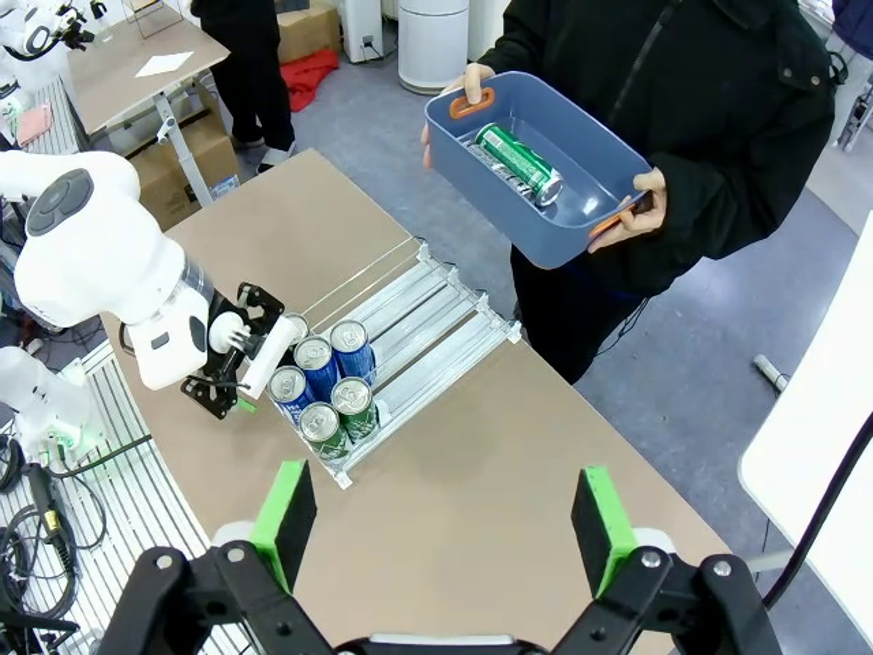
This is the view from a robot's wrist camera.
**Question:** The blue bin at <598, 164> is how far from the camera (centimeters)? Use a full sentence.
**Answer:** The distance from the camera to the blue bin at <598, 164> is 64.0 cm.

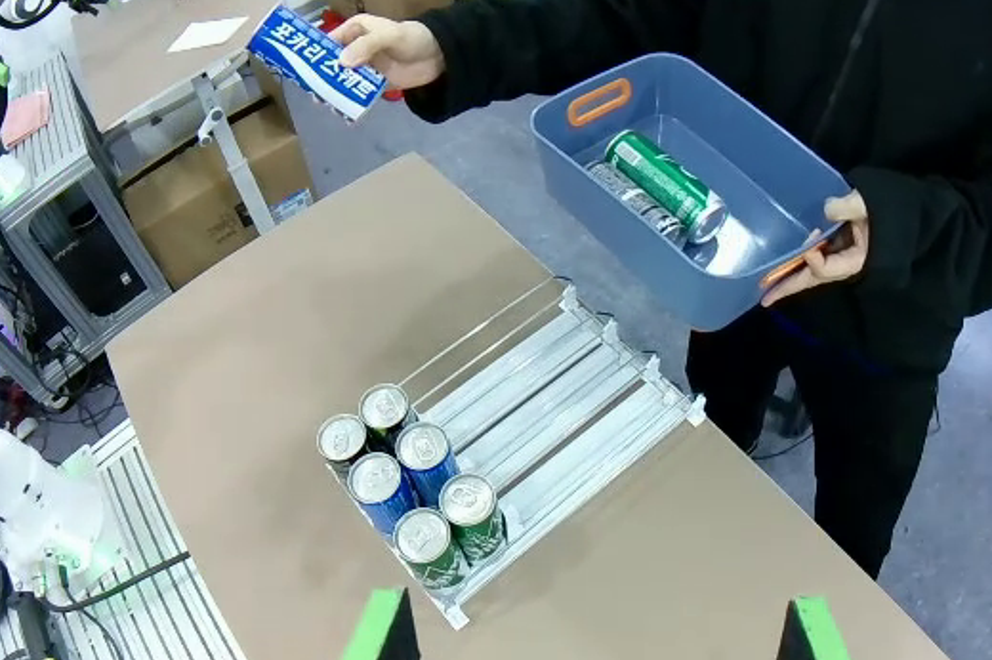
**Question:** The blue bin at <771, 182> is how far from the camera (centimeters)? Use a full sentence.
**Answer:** The distance from the camera to the blue bin at <771, 182> is 65.2 cm.

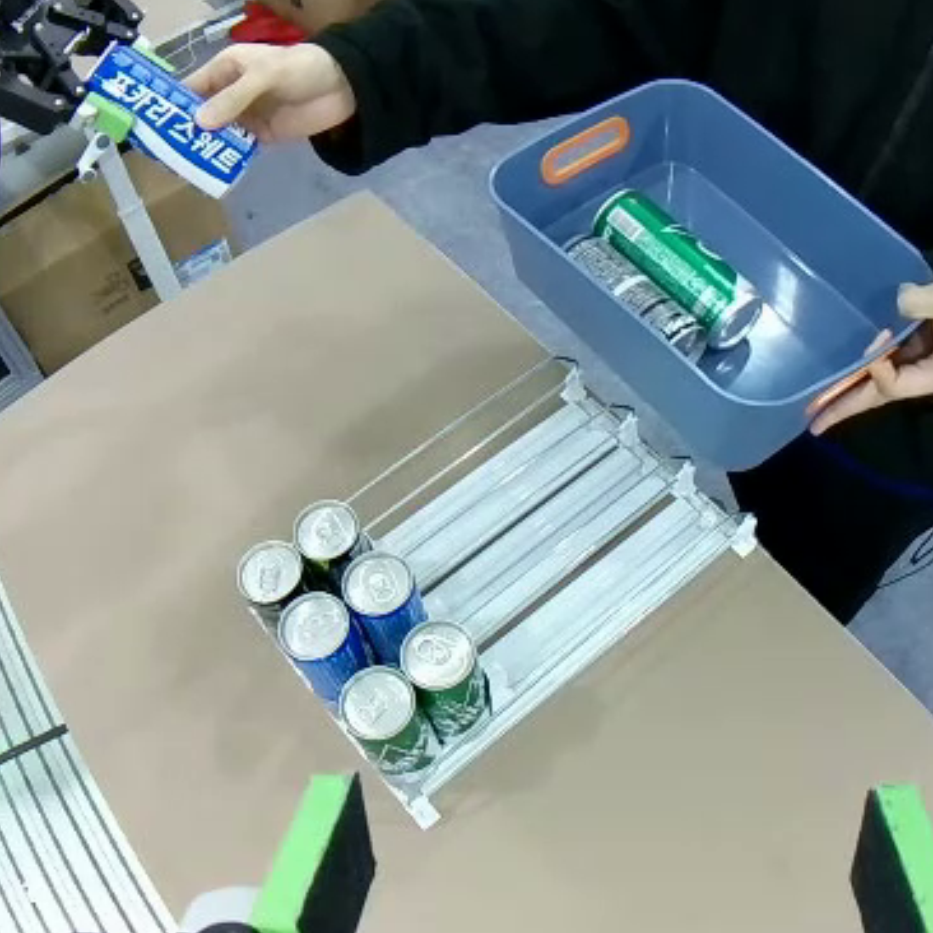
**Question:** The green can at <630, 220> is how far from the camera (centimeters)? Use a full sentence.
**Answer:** The distance from the camera to the green can at <630, 220> is 62.5 cm.

